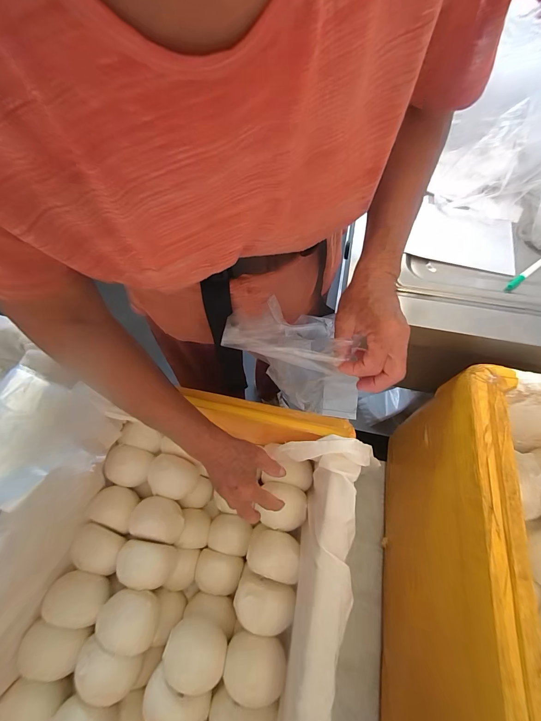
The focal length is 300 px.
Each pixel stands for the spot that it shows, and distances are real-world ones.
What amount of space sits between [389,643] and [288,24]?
75.3 centimetres

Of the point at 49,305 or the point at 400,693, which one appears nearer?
the point at 49,305

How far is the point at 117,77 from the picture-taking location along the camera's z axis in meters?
0.135

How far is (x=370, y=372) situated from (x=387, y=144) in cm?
18.8

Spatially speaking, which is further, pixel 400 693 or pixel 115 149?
pixel 400 693

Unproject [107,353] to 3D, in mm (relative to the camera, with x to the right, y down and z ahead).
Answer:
(-163, -7, 295)

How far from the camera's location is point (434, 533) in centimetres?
39.6

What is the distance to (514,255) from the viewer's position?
479mm

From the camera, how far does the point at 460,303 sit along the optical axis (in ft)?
1.519

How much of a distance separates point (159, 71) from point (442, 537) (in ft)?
1.656

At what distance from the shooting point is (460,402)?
1.282ft

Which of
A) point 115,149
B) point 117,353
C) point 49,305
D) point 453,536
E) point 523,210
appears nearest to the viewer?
point 115,149

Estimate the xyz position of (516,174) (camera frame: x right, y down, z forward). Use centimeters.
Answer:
(43.8, -33.0, 52.7)

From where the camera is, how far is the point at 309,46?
0.147m

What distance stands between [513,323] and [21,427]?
0.728 metres

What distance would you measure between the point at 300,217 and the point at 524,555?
1.246 feet

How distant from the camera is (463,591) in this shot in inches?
12.30

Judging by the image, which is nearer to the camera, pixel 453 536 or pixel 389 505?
pixel 453 536

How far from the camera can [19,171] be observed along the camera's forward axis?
16.1 cm

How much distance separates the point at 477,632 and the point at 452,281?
444 millimetres

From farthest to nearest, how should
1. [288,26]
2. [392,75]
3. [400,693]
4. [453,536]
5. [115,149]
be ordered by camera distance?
[400,693] > [453,536] > [392,75] > [115,149] > [288,26]

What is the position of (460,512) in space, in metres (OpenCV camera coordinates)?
(0.222, 0.178, 0.346)

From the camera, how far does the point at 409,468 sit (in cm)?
52.2
